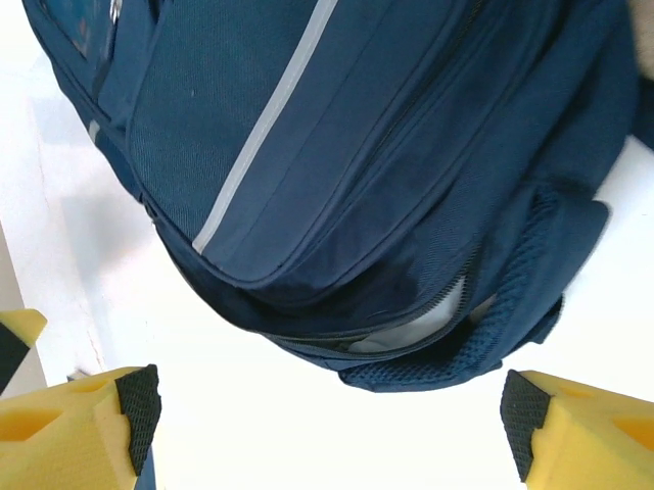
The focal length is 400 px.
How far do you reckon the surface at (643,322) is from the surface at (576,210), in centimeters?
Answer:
The direct distance between the surface at (643,322) and the surface at (576,210) works out to 7.6 cm.
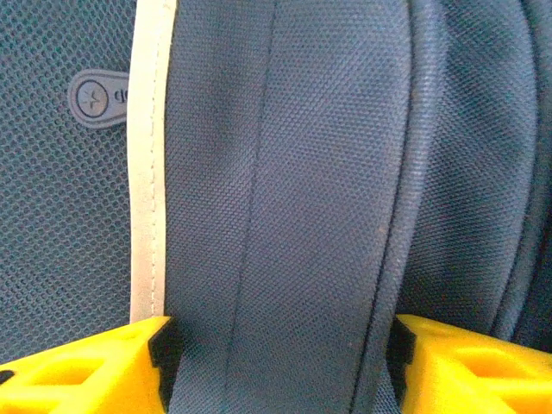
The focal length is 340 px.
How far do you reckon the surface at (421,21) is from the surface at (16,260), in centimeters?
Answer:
The direct distance between the surface at (421,21) and the surface at (16,260) works out to 12.8 cm.
